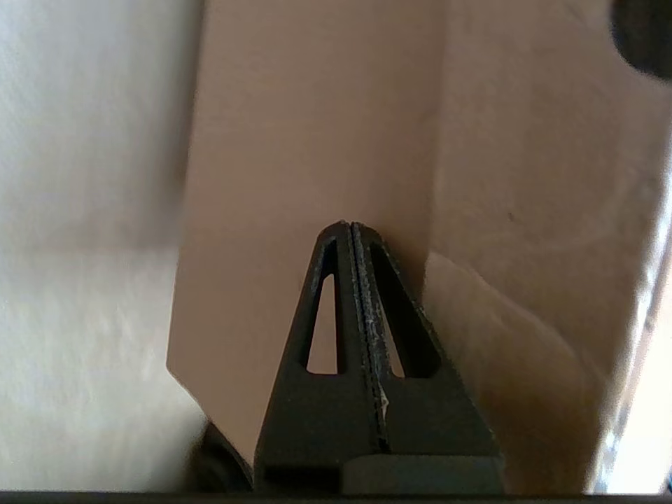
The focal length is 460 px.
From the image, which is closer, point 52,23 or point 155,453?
point 52,23

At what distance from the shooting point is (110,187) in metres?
0.212

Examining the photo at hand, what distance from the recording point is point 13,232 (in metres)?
0.192

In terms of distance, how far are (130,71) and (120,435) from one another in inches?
10.16

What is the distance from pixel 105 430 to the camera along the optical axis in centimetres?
30.7

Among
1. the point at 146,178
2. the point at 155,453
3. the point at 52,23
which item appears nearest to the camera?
the point at 52,23

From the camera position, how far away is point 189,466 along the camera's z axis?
40.5 centimetres

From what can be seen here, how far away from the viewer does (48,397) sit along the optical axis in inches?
10.07

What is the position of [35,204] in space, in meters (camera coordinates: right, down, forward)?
(-0.132, -0.021, 0.191)

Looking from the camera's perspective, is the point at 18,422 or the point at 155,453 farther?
the point at 155,453

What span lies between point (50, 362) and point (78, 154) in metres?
0.124

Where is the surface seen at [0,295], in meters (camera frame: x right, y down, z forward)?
(-0.157, 0.020, 0.202)

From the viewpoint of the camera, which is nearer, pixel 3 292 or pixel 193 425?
pixel 3 292

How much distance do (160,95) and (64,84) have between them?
0.044 metres

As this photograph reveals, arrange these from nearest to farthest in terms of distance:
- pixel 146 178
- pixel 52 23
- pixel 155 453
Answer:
1. pixel 52 23
2. pixel 146 178
3. pixel 155 453

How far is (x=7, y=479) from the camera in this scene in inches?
10.55

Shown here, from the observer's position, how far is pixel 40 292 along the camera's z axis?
216 millimetres

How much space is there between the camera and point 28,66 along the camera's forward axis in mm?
162

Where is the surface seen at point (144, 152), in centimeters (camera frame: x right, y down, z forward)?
(-9.3, -4.8, 21.6)

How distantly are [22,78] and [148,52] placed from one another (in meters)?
0.055

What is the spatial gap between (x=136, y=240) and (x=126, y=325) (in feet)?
0.202

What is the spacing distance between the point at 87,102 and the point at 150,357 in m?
0.178

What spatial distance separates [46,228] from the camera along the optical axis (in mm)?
201
